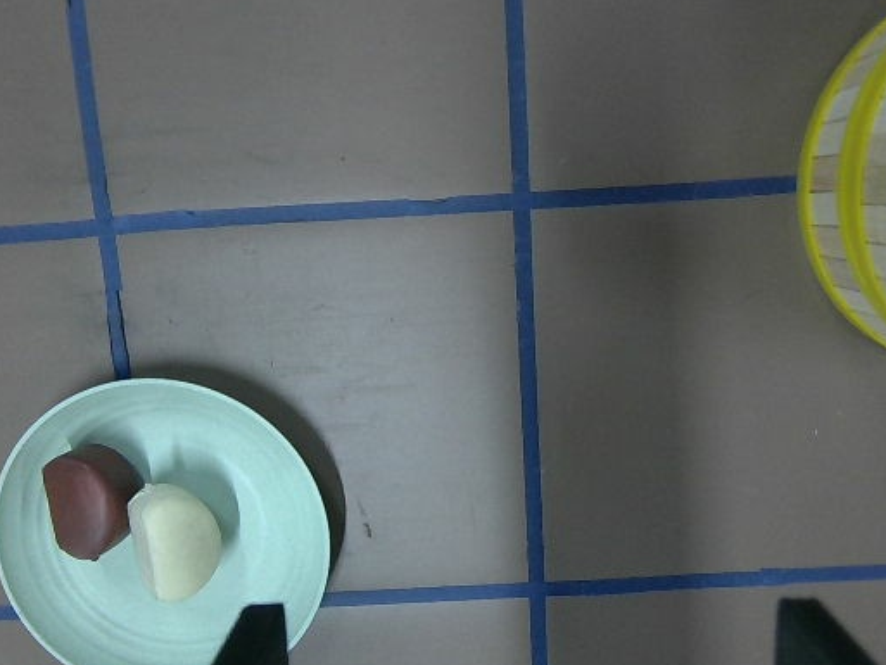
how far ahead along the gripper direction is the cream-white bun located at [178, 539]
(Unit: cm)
The forward distance from the fingertips along the tool axis to the cream-white bun located at [178, 539] is 28.0 cm.
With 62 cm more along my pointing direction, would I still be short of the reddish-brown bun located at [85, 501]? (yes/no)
No.
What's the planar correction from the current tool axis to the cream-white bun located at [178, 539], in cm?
Aligning the claw with the cream-white bun located at [178, 539] in gripper coordinates takes 17.3 cm left and 8.8 cm down.
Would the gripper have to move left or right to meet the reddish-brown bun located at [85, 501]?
To line up with the reddish-brown bun located at [85, 501], the gripper must shift left.
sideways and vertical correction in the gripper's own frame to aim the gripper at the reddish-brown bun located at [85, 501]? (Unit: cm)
The alignment correction needed for the reddish-brown bun located at [85, 501] in gripper coordinates is 22.6 cm left and 6.7 cm down.
